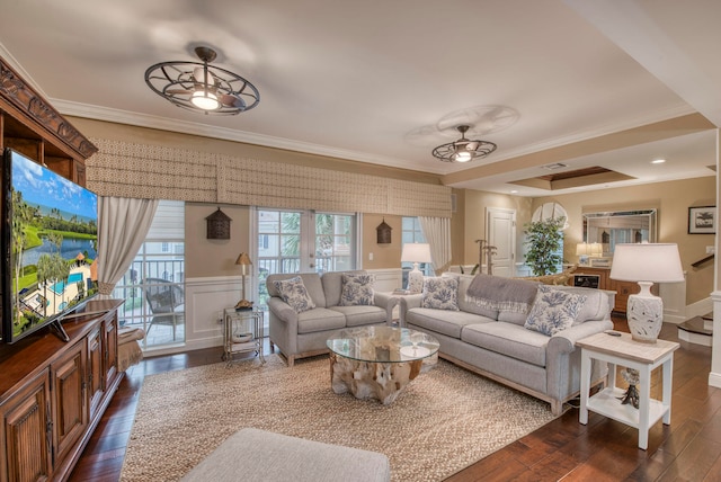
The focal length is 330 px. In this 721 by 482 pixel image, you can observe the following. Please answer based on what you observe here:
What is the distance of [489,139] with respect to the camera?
14.3 feet

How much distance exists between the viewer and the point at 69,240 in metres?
2.18

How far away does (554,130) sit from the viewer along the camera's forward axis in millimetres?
3992

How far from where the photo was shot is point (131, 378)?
3230 mm

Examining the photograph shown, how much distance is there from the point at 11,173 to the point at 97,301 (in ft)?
5.71

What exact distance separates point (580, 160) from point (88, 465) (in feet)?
18.4

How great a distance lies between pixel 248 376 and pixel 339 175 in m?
3.05

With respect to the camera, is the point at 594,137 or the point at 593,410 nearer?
the point at 593,410

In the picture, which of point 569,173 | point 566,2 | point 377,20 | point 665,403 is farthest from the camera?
point 569,173

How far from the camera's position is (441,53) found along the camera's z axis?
242cm

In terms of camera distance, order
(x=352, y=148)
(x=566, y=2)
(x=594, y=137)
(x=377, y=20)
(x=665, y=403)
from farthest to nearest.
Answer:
(x=352, y=148)
(x=594, y=137)
(x=665, y=403)
(x=377, y=20)
(x=566, y=2)

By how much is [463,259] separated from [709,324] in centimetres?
344

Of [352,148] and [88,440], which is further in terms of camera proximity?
[352,148]

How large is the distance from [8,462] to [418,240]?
545cm

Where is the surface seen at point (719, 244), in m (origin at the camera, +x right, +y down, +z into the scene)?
(3.42, 0.04, 3.13)

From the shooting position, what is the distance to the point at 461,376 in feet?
10.7

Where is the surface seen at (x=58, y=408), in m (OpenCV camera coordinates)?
(-1.64, 0.91, 1.78)

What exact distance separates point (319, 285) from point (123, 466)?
2620 mm

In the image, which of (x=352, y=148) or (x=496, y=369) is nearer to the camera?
(x=496, y=369)

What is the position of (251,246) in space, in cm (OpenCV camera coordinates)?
(-148, 7, 445)

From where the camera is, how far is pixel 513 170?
4930 millimetres

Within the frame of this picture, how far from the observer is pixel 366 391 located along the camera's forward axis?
2762mm

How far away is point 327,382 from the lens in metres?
3.14
